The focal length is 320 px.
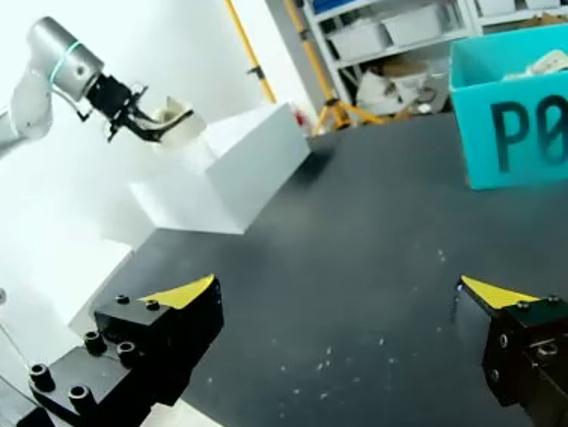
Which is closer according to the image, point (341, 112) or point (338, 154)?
point (338, 154)

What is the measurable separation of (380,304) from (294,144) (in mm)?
471

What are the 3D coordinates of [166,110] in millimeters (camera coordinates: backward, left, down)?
(-593, 244, -196)

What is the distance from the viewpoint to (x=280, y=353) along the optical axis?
35.1 centimetres

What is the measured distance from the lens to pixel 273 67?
230.8 centimetres

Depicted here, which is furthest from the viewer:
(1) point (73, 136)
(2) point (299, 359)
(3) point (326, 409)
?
(1) point (73, 136)

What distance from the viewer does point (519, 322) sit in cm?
6.0

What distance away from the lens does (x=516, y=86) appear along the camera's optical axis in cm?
27.2

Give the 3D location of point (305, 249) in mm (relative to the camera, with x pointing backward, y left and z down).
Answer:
(-485, -31, 55)

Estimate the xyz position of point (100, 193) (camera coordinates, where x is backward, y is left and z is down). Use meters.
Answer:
(-1.444, 0.950, -0.068)

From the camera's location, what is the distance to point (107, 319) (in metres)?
0.079

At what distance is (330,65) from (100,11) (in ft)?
5.918

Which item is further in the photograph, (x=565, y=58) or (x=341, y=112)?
(x=341, y=112)

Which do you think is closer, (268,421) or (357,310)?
(268,421)

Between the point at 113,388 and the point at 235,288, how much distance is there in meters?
0.437

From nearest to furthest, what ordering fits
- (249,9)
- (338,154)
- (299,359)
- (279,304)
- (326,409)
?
(326,409), (299,359), (279,304), (338,154), (249,9)

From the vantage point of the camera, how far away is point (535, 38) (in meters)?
0.386

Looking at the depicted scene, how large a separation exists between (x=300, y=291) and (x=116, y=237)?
1.423 m

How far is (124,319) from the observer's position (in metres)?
0.078

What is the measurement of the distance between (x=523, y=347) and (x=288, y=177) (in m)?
0.660

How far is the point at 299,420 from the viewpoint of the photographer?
27.2 centimetres

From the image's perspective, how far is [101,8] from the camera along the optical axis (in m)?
1.299

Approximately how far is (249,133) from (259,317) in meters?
0.360
